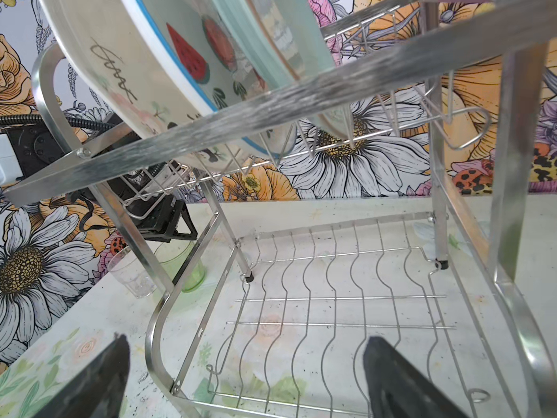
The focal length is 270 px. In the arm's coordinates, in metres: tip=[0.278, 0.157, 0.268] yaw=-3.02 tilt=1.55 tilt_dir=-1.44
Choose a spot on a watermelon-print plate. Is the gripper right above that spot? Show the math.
Watermelon-print plate: pixel (169, 5)
Where the gripper would land: below the image
Offset right in the image ≈ -0.004 m
Offset up in the image ≈ 0.139 m
Image right, in the arm's axes = (cos(yaw), sin(yaw)) = (cos(-3.02), sin(-3.02)) = (-0.993, -0.121)
Image up, in the arm's axes = (-sin(yaw), cos(yaw)) = (0.121, -0.993)
Move = offset right · image right + offset up · image up = -0.004 · (-0.993, -0.121) + 0.139 · (0.121, -0.993) = (0.021, -0.138) m
Goal = tip + move = (0.278, 0.157) + (0.021, -0.138) = (0.299, 0.019) m
Distance to move = √(0.021² + (-0.138)²) = 0.140 m
Lined up (within 0.02 m)? 0.140 ≥ 0.02, so no
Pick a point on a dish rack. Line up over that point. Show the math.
Dish rack: pixel (374, 277)
Where the gripper would land: below the image
Offset right in the image ≈ 0.118 m
Offset up in the image ≈ 0.248 m
Image right, in the arm's axes = (cos(yaw), sin(yaw)) = (cos(-3.02), sin(-3.02)) = (-0.993, -0.121)
Image up, in the arm's axes = (-sin(yaw), cos(yaw)) = (0.121, -0.993)
Move = offset right · image right + offset up · image up = 0.118 · (-0.993, -0.121) + 0.248 · (0.121, -0.993) = (-0.087, -0.261) m
Goal = tip + move = (0.278, 0.157) + (-0.087, -0.261) = (0.191, -0.104) m
Distance to move = √((-0.087)² + (-0.261)²) = 0.275 m
Lined up before the move (within 0.02 m)? 0.275 ≥ 0.02, so no
